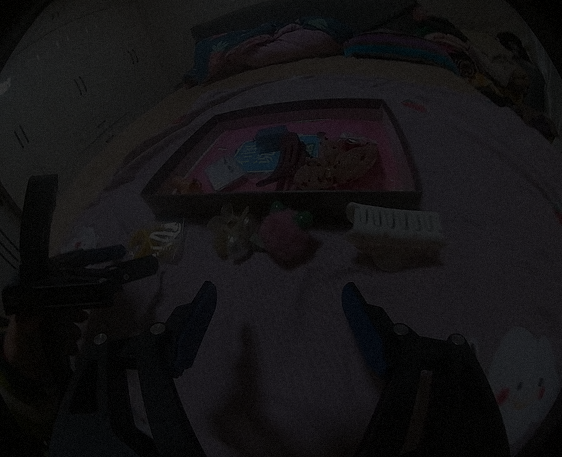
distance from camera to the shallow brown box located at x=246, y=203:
18.5 cm
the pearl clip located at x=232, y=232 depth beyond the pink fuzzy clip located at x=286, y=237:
2.6 cm
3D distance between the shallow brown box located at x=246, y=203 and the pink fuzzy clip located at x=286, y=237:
5.6 cm
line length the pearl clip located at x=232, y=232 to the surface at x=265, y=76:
88.0 cm
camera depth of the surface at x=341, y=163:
18.5 cm
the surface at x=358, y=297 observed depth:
9.8 cm
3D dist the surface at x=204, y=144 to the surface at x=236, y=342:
32.2 cm
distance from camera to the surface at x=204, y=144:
33.9 cm
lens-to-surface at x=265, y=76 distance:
75.1 cm
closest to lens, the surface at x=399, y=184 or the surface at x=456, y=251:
the surface at x=456, y=251
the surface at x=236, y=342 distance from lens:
13.5 cm
